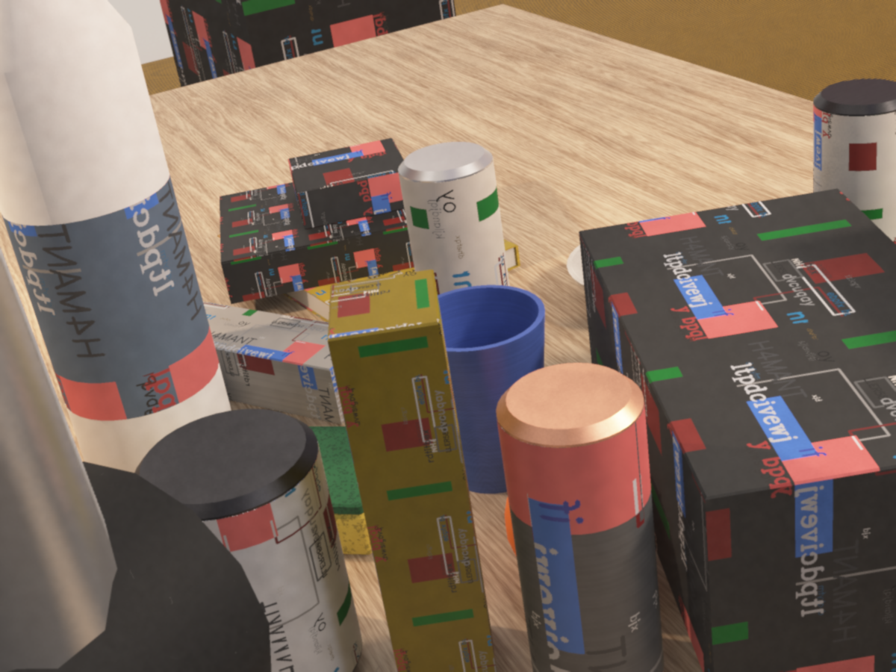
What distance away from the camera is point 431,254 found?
68.1 cm

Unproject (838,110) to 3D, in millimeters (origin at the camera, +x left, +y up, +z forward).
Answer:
(-211, 122, 663)

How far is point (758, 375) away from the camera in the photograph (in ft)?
1.630

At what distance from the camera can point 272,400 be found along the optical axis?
0.722 metres

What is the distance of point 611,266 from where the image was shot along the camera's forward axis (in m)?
0.604

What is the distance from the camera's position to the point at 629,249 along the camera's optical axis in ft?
2.032

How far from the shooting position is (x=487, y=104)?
1.187 metres

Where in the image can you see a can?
(582, 519)

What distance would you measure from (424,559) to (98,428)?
276 mm

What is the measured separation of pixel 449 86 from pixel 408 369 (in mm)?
879

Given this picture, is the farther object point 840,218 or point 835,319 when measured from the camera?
point 840,218

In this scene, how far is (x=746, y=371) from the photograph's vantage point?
1.643 feet

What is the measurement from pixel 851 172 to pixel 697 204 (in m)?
0.236

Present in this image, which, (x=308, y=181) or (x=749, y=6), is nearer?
(x=308, y=181)

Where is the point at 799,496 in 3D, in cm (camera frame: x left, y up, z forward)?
(-12.4, -5.7, 43.4)

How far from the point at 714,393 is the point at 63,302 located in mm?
336

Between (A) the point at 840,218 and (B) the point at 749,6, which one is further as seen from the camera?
(B) the point at 749,6

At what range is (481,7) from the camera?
4.963 m
